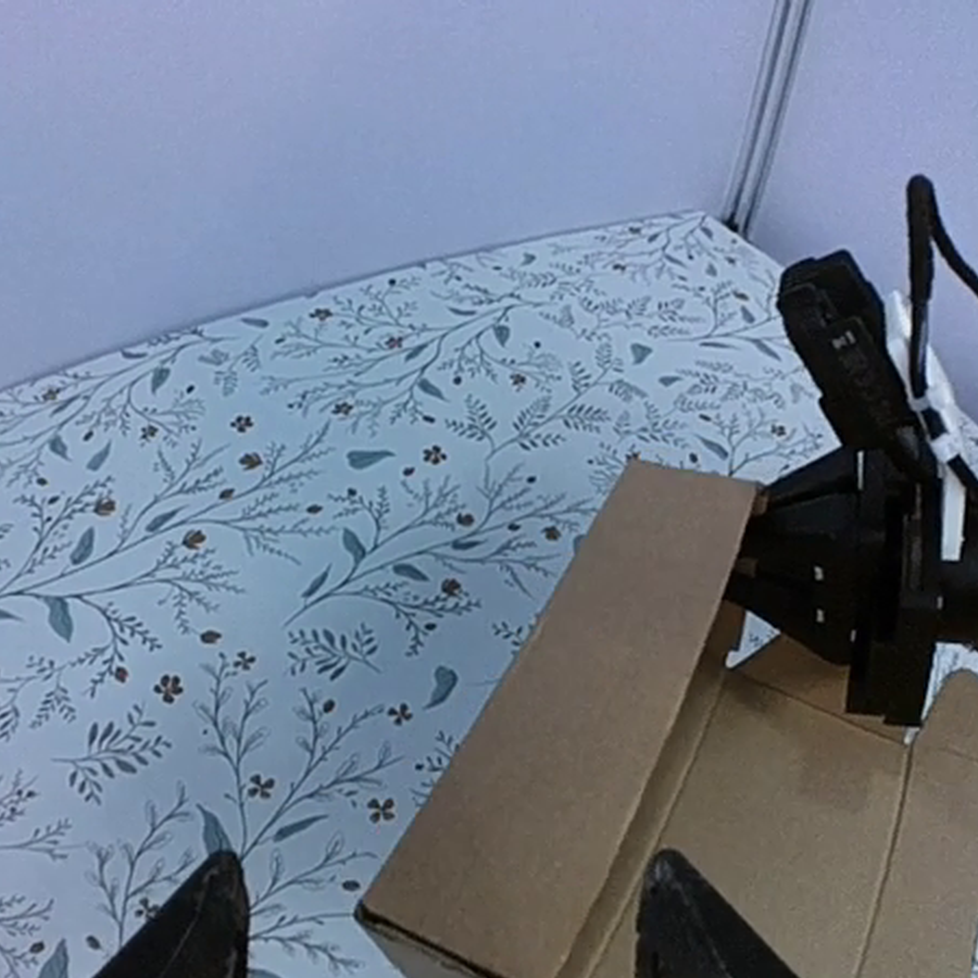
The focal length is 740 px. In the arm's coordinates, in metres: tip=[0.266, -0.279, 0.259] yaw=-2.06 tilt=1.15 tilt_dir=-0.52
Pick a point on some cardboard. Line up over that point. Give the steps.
Cardboard: at (616, 748)
Going straight down, the gripper lands at: (424, 950)
Offset right in the image ≈ 0.047 m
Offset up in the image ≈ 0.049 m
Image right, in the arm's axes = (cos(yaw), sin(yaw)) = (cos(-2.06), sin(-2.06)) = (-0.470, -0.883)
Image up, in the arm's axes = (-sin(yaw), cos(yaw)) = (0.883, -0.470)
Move = offset right × image right + offset up × image up = 0.047 × (-0.470, -0.883) + 0.049 × (0.883, -0.470) = (0.021, -0.065) m
Goal = tip + move = (0.266, -0.279) + (0.021, -0.065) = (0.287, -0.344) m
Length of the move = √(0.021² + (-0.065)²) = 0.068 m
Lined up before the move (within 0.02 m)? 0.068 ≥ 0.02, so no
